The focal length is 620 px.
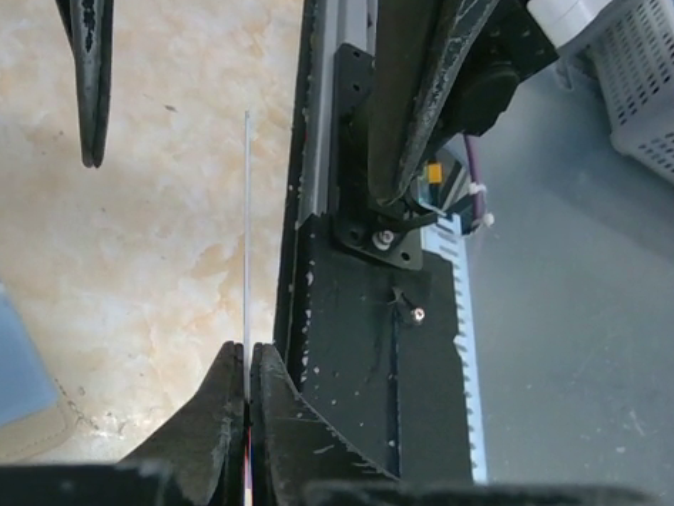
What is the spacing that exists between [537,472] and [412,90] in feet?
1.059

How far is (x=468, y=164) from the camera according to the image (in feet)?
1.718

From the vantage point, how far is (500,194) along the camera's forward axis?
0.537 meters

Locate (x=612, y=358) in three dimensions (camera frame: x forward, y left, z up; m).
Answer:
(0.511, -0.212, -0.083)

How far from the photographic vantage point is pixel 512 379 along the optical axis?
43.0 cm

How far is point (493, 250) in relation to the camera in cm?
49.3

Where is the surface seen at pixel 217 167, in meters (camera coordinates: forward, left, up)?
(0.373, 0.074, 0.052)

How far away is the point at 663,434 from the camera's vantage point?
50.0cm

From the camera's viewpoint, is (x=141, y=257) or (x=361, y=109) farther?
(x=361, y=109)

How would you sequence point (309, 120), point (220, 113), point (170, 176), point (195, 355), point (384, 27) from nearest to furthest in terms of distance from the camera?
1. point (384, 27)
2. point (195, 355)
3. point (170, 176)
4. point (220, 113)
5. point (309, 120)

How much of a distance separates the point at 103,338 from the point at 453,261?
0.262m

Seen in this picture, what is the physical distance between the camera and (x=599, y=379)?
0.487m

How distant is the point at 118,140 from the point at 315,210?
0.131 meters

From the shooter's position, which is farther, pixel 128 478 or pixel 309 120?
pixel 309 120

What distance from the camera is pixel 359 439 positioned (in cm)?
33.4

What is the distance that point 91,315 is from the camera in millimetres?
280

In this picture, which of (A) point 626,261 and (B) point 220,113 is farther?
(A) point 626,261

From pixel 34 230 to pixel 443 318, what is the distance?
258 millimetres

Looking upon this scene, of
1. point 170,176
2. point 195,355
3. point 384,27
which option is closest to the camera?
point 384,27

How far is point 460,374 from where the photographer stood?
15.71 inches

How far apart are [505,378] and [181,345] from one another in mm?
229

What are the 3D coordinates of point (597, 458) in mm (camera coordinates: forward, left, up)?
(441, -176, -141)

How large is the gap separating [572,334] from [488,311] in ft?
0.292
